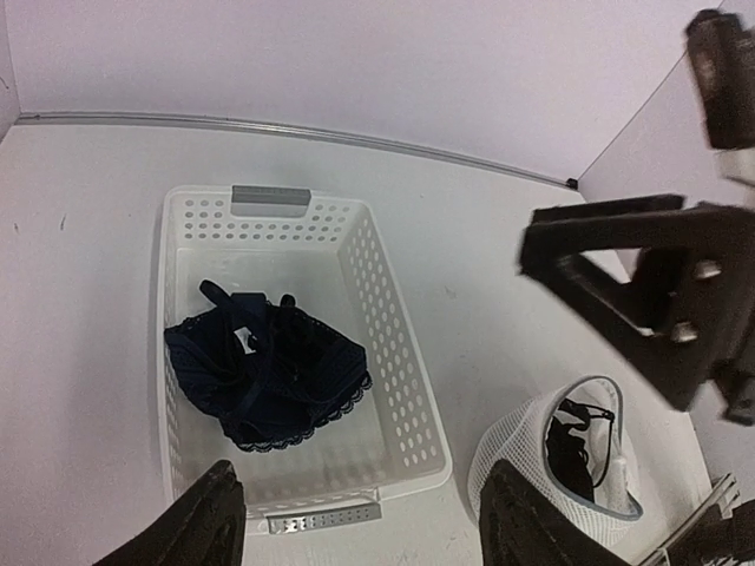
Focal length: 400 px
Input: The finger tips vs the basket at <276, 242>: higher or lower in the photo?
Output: lower
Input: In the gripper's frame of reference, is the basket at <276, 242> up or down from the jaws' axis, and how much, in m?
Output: down: 0.065m
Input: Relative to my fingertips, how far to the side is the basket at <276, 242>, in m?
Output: left: 0.099m
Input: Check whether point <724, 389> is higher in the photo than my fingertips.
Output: yes
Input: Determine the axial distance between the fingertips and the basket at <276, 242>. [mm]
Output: 349mm
